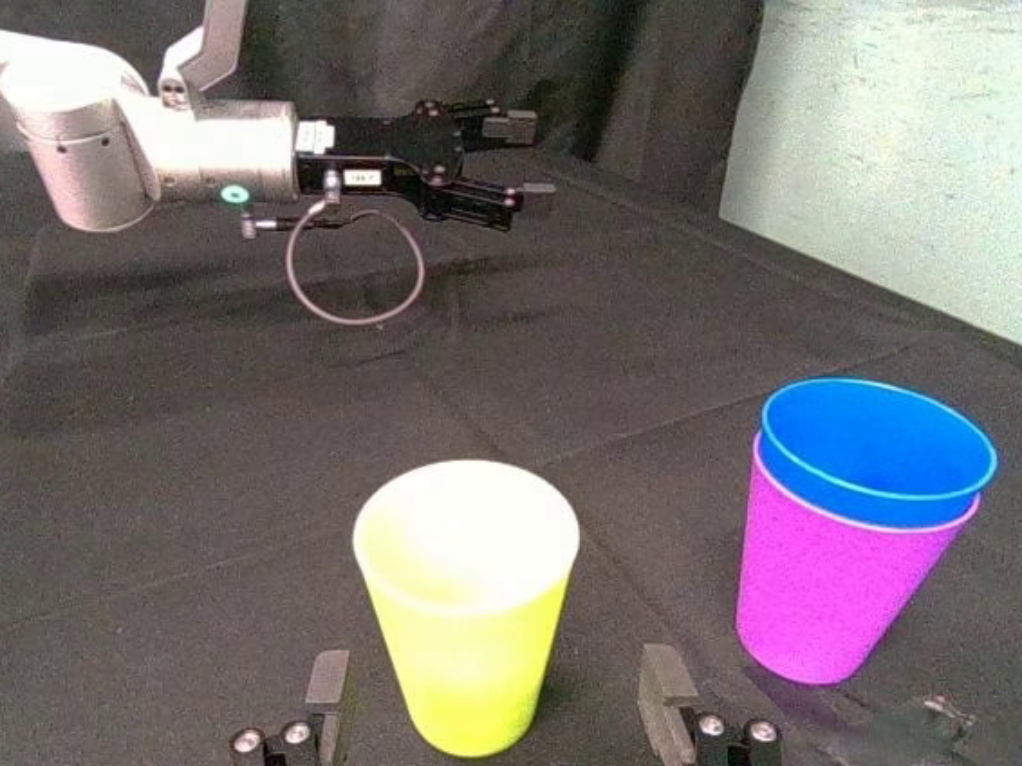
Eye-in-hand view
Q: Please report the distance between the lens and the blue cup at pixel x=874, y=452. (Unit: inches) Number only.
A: 9.7
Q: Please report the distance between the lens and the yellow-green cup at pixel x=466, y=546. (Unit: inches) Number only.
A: 9.3
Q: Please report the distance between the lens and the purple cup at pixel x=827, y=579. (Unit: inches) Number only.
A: 8.4
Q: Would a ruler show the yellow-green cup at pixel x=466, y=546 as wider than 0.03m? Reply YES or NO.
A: YES
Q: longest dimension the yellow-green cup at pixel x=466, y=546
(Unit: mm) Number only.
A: 89
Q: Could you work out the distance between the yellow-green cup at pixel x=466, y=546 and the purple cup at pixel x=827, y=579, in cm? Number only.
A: 11.2
